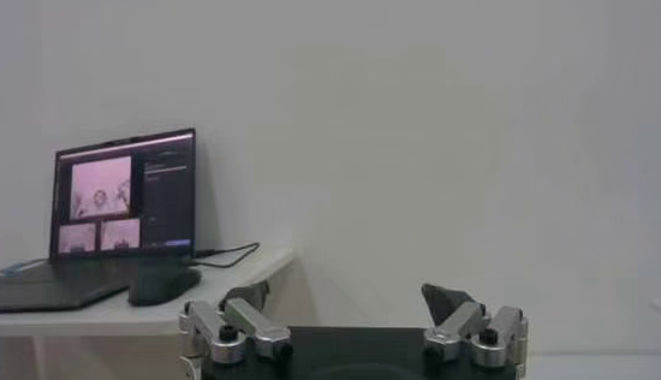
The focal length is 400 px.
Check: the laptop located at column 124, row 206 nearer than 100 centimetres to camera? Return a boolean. True
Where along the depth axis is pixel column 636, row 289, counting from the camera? 60.0 centimetres.
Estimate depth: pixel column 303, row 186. 74.1 centimetres.
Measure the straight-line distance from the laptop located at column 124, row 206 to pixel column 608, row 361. 89.0 centimetres.
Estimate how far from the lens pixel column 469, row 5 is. 65.3 centimetres.
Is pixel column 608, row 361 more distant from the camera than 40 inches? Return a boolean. False
